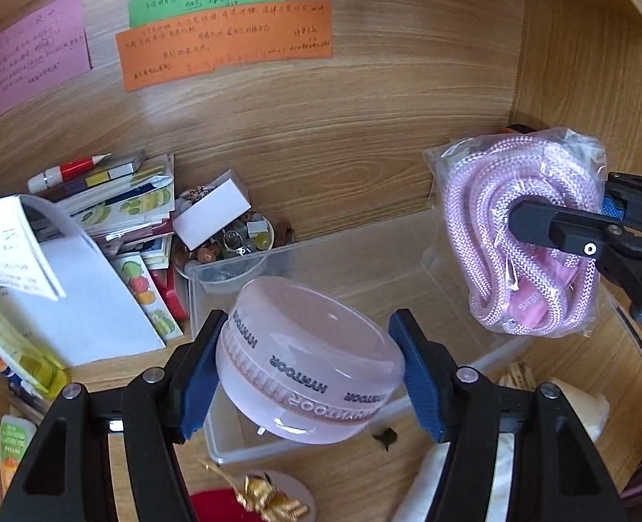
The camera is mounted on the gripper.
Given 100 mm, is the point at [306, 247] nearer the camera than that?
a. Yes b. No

b.

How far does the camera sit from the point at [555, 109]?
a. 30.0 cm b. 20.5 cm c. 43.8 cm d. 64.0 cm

a.

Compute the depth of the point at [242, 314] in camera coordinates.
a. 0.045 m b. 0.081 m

b.

